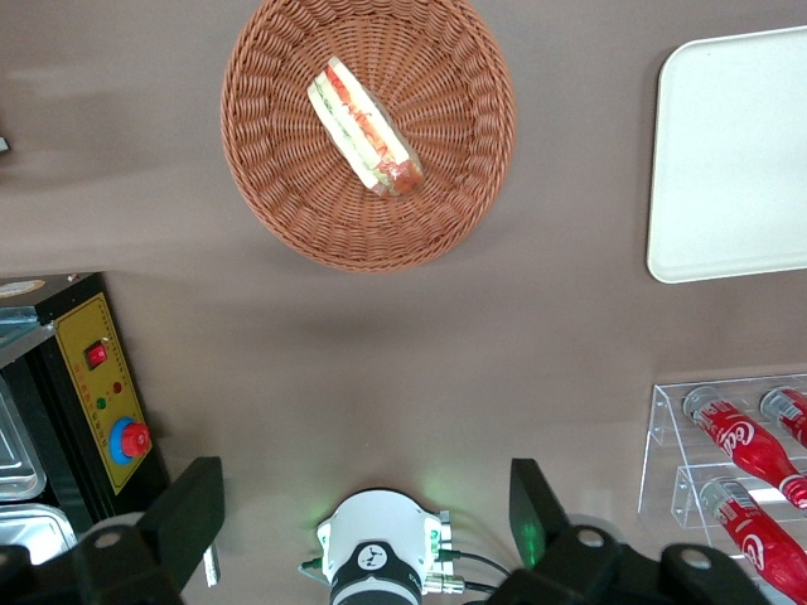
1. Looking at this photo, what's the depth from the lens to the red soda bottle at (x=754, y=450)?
22.0 inches
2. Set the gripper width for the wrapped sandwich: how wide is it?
2.1 inches
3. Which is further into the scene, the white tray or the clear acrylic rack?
the clear acrylic rack
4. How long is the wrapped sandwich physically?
5.7 inches
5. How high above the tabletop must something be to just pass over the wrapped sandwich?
5.2 inches
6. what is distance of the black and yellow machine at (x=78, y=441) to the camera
21.3 inches
